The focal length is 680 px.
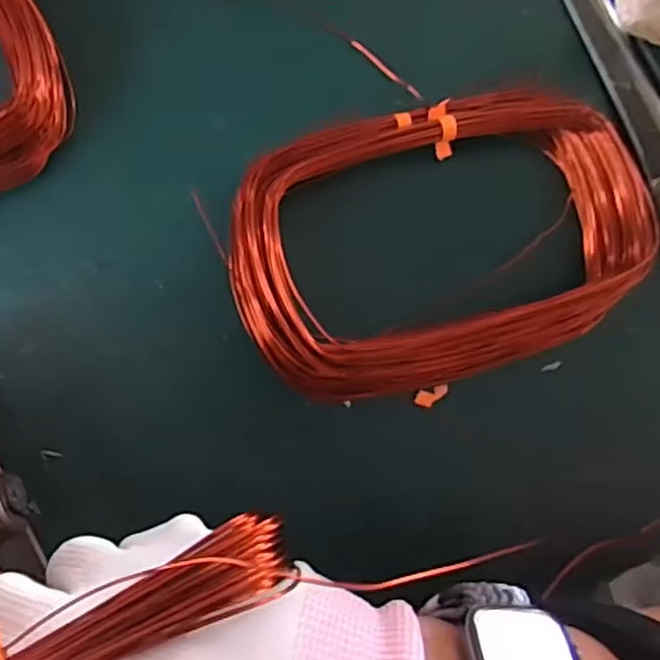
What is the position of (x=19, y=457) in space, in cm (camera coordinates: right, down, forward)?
(-13.5, 5.4, 27.6)

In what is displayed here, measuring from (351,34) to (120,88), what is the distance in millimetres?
110

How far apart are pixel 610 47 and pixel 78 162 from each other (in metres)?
0.259

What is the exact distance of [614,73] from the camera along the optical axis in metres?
0.342

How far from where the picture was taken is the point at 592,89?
342mm

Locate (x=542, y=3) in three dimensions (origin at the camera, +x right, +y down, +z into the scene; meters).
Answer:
(0.099, -0.160, 0.340)

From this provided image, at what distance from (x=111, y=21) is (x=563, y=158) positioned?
218mm

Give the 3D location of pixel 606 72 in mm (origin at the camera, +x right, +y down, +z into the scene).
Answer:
(129, -125, 343)

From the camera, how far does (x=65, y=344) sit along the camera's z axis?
28.0cm

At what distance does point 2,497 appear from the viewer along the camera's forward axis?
0.759 feet

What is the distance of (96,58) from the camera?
0.955 feet

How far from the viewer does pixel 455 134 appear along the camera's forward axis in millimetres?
307

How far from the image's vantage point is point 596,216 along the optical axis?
32.5cm

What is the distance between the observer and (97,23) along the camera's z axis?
0.293 metres

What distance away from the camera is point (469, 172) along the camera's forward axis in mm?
320
